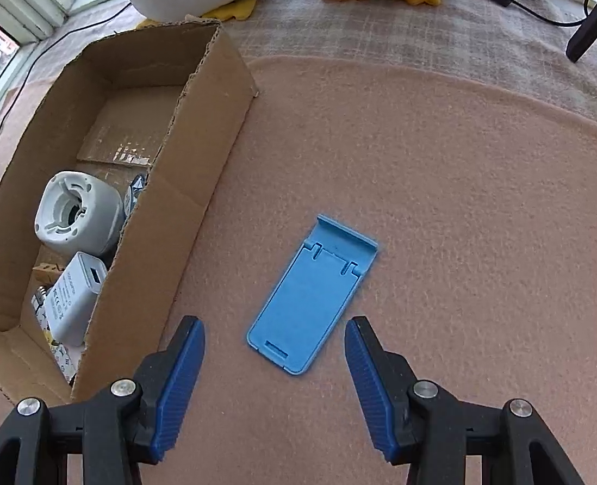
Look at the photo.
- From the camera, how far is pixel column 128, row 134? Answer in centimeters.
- 23 cm
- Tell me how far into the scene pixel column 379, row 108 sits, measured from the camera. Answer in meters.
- 0.19 m
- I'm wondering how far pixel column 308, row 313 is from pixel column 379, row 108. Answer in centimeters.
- 13 cm
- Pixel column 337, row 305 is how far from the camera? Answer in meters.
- 0.16 m
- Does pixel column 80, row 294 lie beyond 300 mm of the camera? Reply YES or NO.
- NO
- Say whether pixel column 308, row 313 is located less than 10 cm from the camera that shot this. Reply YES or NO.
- NO
